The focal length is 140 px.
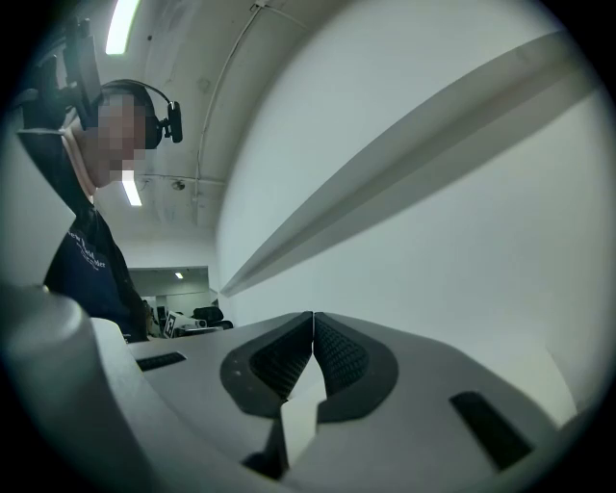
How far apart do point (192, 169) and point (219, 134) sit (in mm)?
938

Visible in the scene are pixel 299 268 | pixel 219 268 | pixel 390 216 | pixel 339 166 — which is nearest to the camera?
pixel 339 166

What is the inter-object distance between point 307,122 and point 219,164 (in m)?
1.940

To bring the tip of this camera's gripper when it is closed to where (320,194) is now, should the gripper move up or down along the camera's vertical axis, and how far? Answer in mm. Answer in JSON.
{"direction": "up", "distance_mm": 229}

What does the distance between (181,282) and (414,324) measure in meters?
8.354

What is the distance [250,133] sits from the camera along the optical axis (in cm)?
116.2

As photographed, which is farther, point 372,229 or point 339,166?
point 372,229

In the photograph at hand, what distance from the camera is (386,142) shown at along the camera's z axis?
1.073ft

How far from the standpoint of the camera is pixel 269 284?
1129 mm

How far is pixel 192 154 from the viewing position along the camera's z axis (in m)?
1.591

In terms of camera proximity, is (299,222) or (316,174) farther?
(299,222)

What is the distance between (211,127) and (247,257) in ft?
5.433

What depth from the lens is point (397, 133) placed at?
0.972 feet

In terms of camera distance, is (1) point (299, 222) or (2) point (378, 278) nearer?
(2) point (378, 278)

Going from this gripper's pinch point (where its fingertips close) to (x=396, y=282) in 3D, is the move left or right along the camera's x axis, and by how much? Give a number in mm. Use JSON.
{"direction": "right", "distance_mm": 283}

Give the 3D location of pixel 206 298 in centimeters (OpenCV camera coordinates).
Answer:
(-513.2, 265.8, 590.2)

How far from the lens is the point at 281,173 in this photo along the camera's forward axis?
65.9cm

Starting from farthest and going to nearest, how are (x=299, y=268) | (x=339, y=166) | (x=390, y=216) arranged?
(x=299, y=268)
(x=390, y=216)
(x=339, y=166)

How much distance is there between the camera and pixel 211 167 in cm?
174.9

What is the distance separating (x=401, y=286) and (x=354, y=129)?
0.505 m

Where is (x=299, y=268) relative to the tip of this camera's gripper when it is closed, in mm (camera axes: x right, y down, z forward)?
(-63, 89, 715)

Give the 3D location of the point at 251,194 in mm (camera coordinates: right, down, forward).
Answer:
(-440, -360, 984)

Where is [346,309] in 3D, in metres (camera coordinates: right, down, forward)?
(0.148, 0.280, 0.574)

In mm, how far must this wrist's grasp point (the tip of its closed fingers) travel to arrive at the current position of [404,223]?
447

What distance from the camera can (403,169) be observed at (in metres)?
0.406

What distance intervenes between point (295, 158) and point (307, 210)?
235mm

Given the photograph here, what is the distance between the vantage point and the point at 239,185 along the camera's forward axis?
1.300 m
